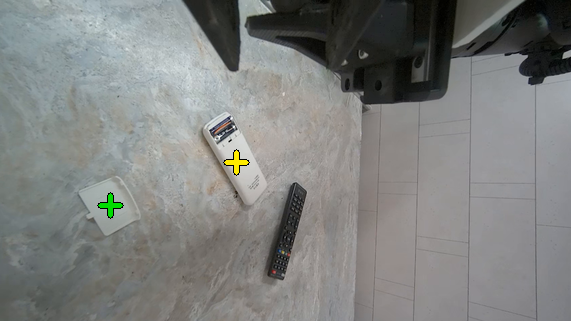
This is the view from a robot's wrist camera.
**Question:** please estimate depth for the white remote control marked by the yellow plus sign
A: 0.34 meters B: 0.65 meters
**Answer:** A

